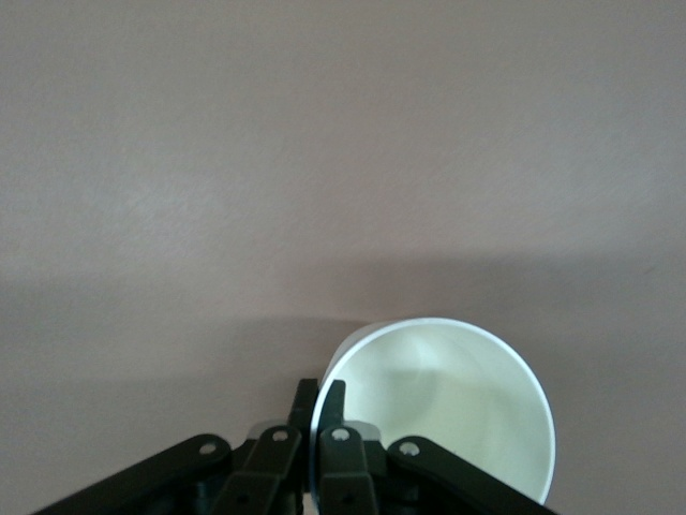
Please tell me whether point [307, 369] or point [429, 451] is farther from the camera. Answer in JSON.

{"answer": "point [307, 369]"}

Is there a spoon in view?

No, there is no spoon in view.

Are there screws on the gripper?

Yes, several screws are visible on the gripper.

How far off is the cup wall @ [450, 392] from whoever took this picture in cm? Answer in JSON.

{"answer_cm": 19.7}

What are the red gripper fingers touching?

The gripper fingers are black, not red, and they are on the rim of a white cup.

how far apart the cup wall @ [450, 392] and point [13, 155]
Measure in cm. Answer in JSON.

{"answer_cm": 24.6}

